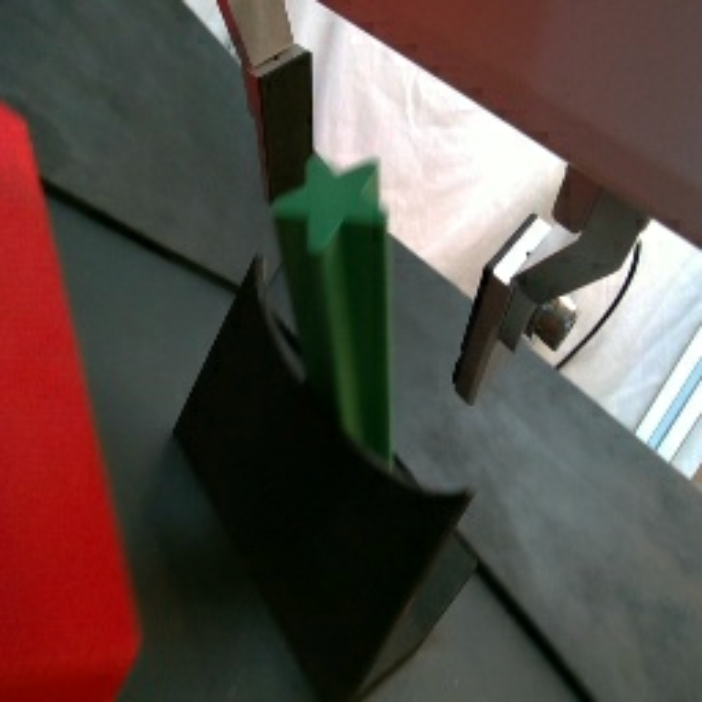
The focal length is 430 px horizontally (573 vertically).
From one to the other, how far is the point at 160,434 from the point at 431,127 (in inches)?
25.87

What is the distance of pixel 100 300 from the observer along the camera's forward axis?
0.819ft

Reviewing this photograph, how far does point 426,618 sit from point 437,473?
0.174 metres

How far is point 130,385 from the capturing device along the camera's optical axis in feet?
0.677

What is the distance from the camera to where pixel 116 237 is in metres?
0.349

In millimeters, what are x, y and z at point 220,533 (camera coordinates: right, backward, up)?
(-49, -174, -55)

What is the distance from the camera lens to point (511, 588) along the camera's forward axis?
1.062 ft

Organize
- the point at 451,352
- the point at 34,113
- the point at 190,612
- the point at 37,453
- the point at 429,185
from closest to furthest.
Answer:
the point at 37,453 < the point at 190,612 < the point at 34,113 < the point at 451,352 < the point at 429,185

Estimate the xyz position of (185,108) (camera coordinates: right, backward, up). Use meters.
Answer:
(-0.156, -0.422, 0.182)

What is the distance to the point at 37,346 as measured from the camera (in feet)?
0.291

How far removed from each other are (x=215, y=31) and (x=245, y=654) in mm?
1002

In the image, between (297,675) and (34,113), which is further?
(34,113)

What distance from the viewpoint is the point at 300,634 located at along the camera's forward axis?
152 millimetres

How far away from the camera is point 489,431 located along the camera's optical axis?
403mm

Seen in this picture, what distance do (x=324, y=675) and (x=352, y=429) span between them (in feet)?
0.216

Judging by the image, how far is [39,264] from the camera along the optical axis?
0.372 ft

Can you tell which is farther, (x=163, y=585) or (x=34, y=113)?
(x=34, y=113)

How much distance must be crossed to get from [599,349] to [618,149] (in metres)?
0.534

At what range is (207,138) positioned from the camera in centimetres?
44.2

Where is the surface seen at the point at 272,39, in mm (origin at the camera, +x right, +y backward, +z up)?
(-22, -137, 76)

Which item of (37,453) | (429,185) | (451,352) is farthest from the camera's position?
(429,185)

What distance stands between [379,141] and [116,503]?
0.716 meters

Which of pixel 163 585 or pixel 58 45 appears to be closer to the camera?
pixel 163 585
